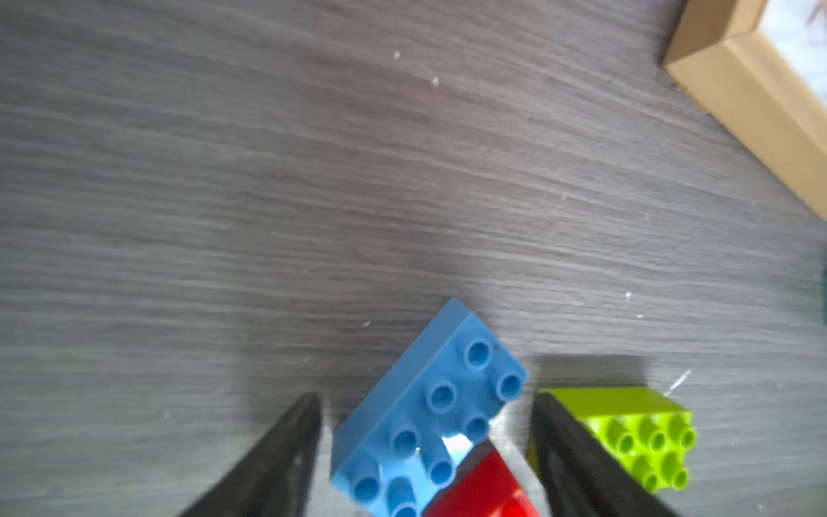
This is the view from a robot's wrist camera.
So how far away from us is the blue brick in this picture in centimetres? Roughly is fine. Spell it out. nine centimetres
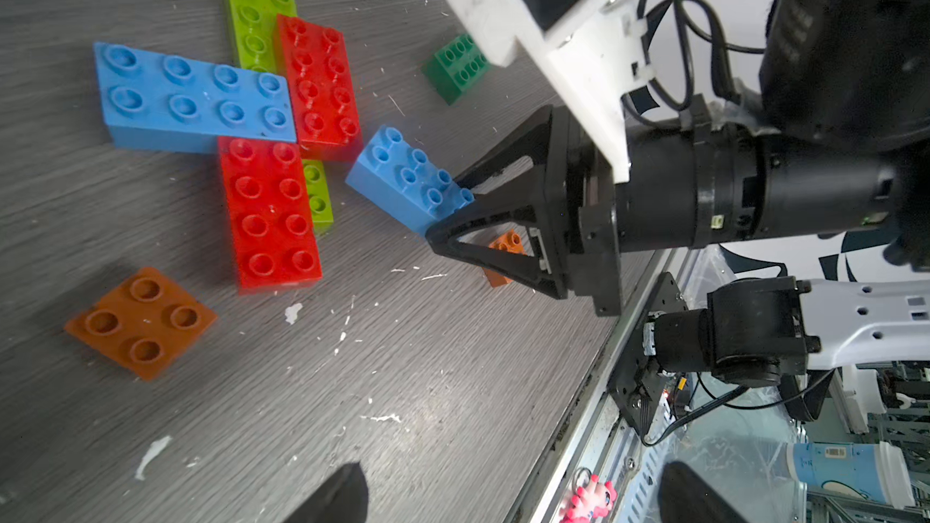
So how far away from us is the red lego brick @ column 261, row 166 in this picture in centimetres? Roughly is fine. Spell it out. seventeen centimetres
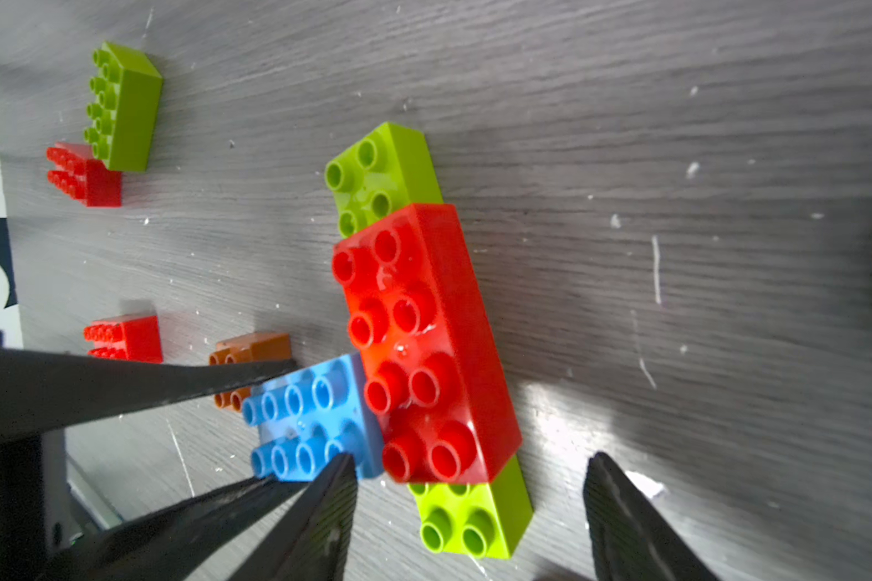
So how far away from us is the lime brick @ column 475, row 518 in this picture in centimetres? Roughly is fine. Spell it out. eleven centimetres
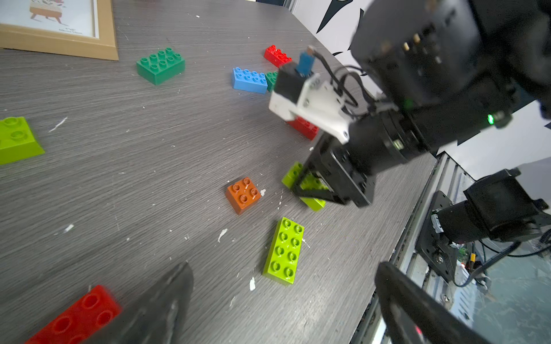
So how far away from us is the blue brick @ column 247, row 80 in this picture in centimetres? Roughly is fine. Spell it out. thirty-six centimetres
